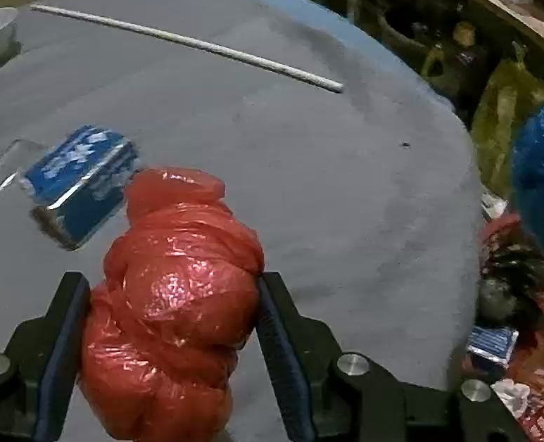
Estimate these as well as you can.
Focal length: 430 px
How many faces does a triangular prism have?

Five

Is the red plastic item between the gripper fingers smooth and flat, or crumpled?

Crumpled

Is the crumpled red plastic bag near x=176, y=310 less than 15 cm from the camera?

Yes

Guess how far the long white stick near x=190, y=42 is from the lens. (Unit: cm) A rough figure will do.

Roughly 48 cm

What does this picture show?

A dark two-fingered gripper is at a crumpled red plastic item on a grey surface, with a blue and white box and a long pale stick nearby and more clutter off to the right.

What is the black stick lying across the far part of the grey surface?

The stick is white, not black.

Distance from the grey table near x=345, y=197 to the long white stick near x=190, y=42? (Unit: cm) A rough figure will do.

Roughly 29 cm

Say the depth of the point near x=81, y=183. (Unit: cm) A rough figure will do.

Roughly 30 cm

